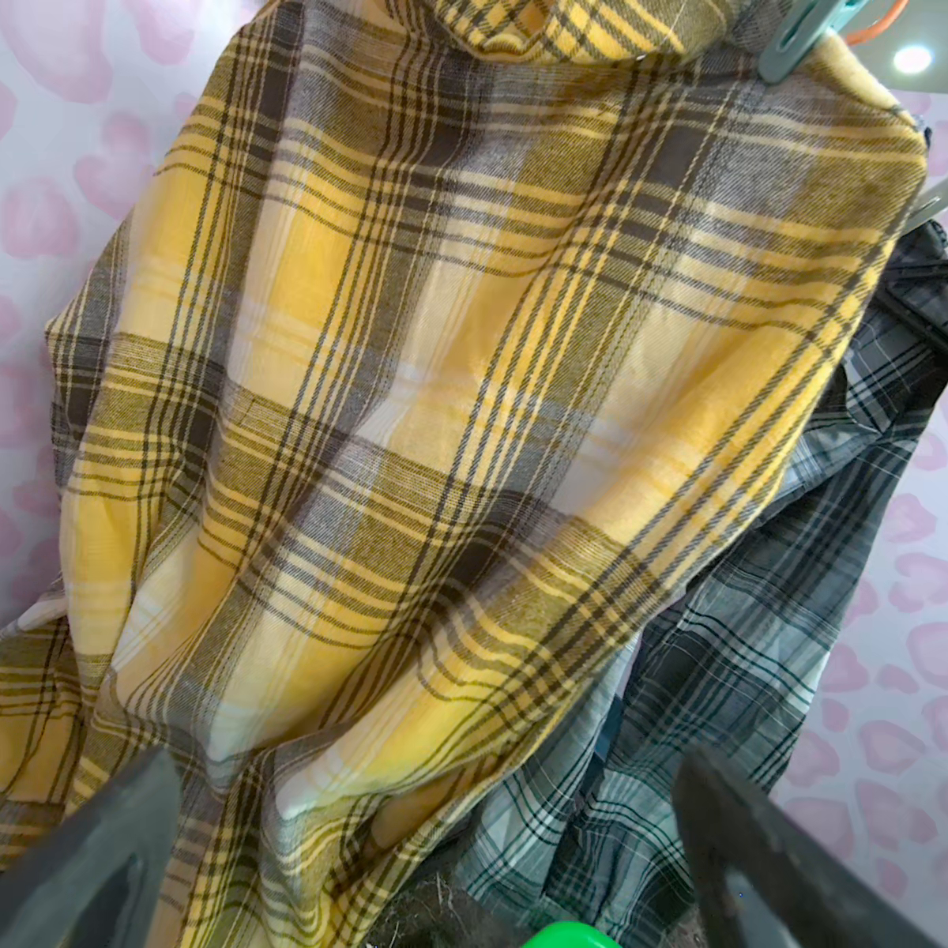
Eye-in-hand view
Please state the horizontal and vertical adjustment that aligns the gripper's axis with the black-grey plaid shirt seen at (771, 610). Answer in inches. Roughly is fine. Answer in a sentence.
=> It's 10 in right and 6 in down in the gripper's frame.
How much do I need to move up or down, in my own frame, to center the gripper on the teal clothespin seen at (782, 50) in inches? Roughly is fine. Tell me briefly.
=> Target offset 5 in up.
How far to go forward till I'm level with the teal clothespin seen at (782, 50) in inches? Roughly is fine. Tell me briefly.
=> 8 in or so.
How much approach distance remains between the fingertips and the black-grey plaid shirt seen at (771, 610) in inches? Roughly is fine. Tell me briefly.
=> 9 in along the approach axis.
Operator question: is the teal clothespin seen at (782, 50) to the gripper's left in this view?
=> nope
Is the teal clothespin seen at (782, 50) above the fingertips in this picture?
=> Yep.
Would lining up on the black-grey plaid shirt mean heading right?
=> yep
